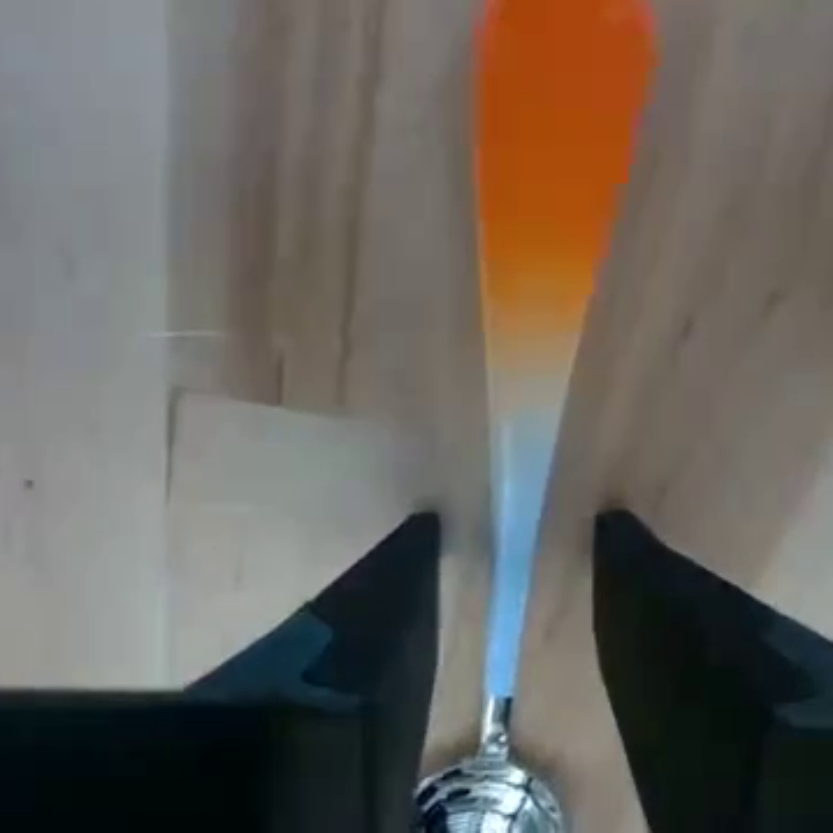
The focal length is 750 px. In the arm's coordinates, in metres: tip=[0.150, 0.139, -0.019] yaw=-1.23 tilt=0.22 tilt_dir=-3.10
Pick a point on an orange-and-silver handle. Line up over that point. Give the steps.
Orange-and-silver handle: pixel (530, 300)
Going straight down, the gripper lands at: (519, 556)
Gap right in the picture ≈ 0.000 m
Gap up in the picture ≈ 0.044 m
Picture right, in the arm's axes = (cos(yaw), sin(yaw)) = (cos(-1.23), sin(-1.23)) = (0.334, -0.942)
Picture up, in the arm's axes = (-sin(yaw), cos(yaw)) = (0.942, 0.334)
Move = gap right × picture right + gap up × picture up = 0.000 × (0.334, -0.942) + 0.044 × (0.942, 0.334) = (0.041, 0.015) m
Goal = tip + move = (0.150, 0.139) + (0.041, 0.015) = (0.191, 0.154) m
Distance to move = √(0.041² + 0.015²) = 0.044 m
Lined up before moving (within 0.02 m)? 0.044 ≥ 0.02, so no
